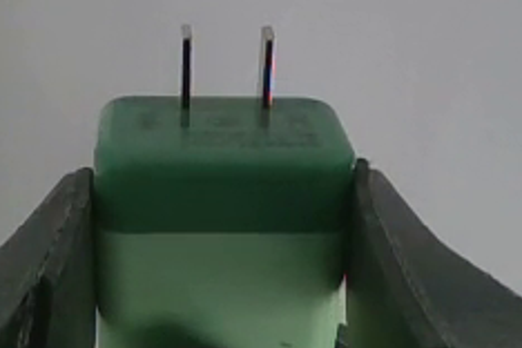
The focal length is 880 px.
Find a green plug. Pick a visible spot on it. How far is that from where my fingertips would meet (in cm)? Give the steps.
Where the fingertips would meet: pixel (226, 194), depth ≈ 14.9 cm
Green plug: pixel (219, 192), depth ≈ 13.1 cm
Forward = object depth − fingertip depth = 13.1 − 14.9 = -1.8 cm
Right of the fingertips ≈ -0.1 cm
Down from the fingertips ≈ -0.2 cm
Total distance = √(forward² + right² + down²) = √((-1.8)² + (-0.1)² + (-0.2)²) = 1.8 cm
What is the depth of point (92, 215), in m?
0.13
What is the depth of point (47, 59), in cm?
74.0
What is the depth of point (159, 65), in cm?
73.5
